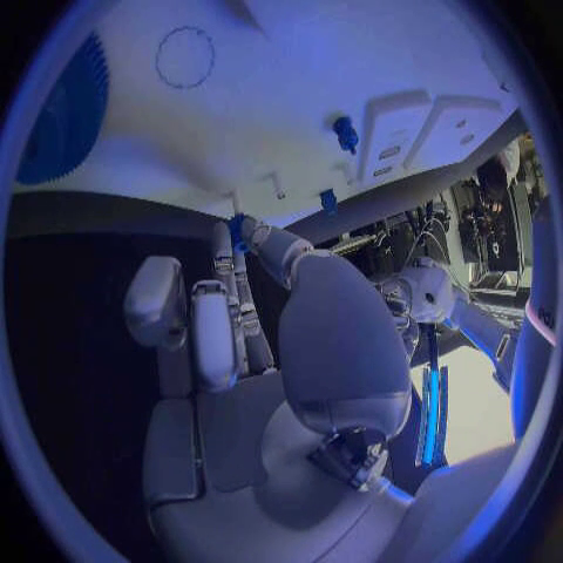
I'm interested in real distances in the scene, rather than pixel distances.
What's the straight distance from the spot at pixel (386, 156) over to the spot at pixel (216, 191)? Roughly is fine. Use a full sentence. Answer: The spot at pixel (216, 191) lies at a distance from the spot at pixel (386, 156) of about 169 millimeters.
What's the straight distance from the spot at pixel (354, 183) over to the spot at pixel (168, 161)? Roughly is fine. Use a full sentence. Answer: The spot at pixel (168, 161) lies at a distance from the spot at pixel (354, 183) of about 209 millimeters.
What's the straight distance from the spot at pixel (297, 124) over to the spot at pixel (163, 174)? Roughly is fine. Use a full sentence. Answer: The spot at pixel (163, 174) lies at a distance from the spot at pixel (297, 124) of about 92 millimeters.
How far is the spot at pixel (168, 161) from where the picture was taken? Roughly is fine. Use a full sentence. Answer: The estimated depth of the spot at pixel (168, 161) from the camera is 74 millimeters.
i need the depth for the spot at pixel (190, 189)
Roughly is fine. Use a full sentence. Answer: The image puts the spot at pixel (190, 189) at a depth of 109 millimeters.
